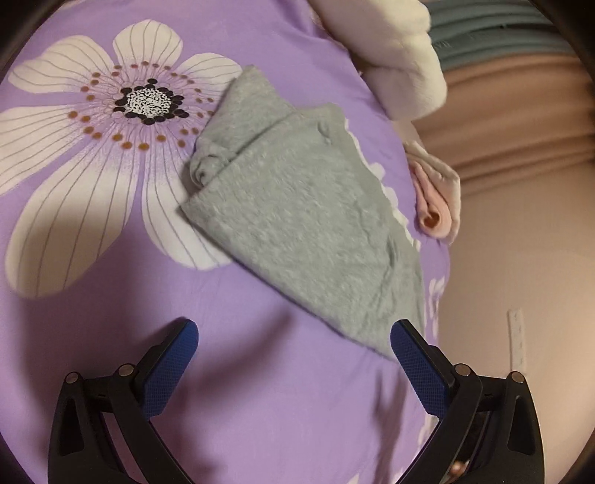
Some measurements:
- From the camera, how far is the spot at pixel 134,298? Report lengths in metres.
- 0.084 metres
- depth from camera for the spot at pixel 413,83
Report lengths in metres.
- 0.270 metres
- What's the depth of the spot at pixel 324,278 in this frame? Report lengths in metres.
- 0.178 metres
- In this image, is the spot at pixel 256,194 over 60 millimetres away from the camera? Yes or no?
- yes
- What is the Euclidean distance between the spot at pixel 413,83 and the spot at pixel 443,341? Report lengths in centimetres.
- 120.5 centimetres
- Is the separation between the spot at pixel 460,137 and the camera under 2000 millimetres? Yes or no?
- yes
